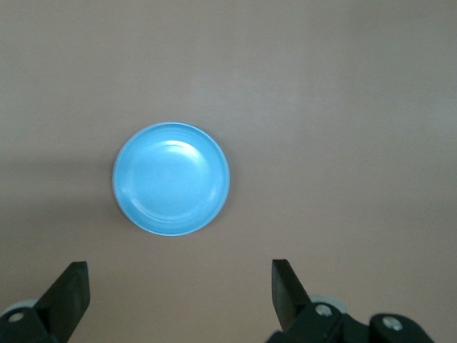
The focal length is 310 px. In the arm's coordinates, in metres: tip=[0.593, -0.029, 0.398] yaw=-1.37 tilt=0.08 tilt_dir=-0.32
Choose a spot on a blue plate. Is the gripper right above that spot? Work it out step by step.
Blue plate: at (171, 174)
Spot straight below the gripper: (184, 174)
Offset right in the picture ≈ -0.023 m
Offset up in the picture ≈ 0.002 m
Picture right, in the arm's axes = (cos(yaw), sin(yaw)) = (cos(-1.37), sin(-1.37)) = (0.199, -0.980)
Picture up, in the arm's axes = (-sin(yaw), cos(yaw)) = (0.980, 0.199)
Move = offset right × picture right + offset up × picture up = -0.023 × (0.199, -0.980) + 0.002 × (0.980, 0.199) = (-0.003, 0.023) m
New position = tip + move = (0.593, -0.029) + (-0.003, 0.023) = (0.590, -0.006) m
Length of the move = √((-0.003)² + 0.023²) = 0.023 m
Lined up (within 0.02 m)? 0.023 ≥ 0.02, so no
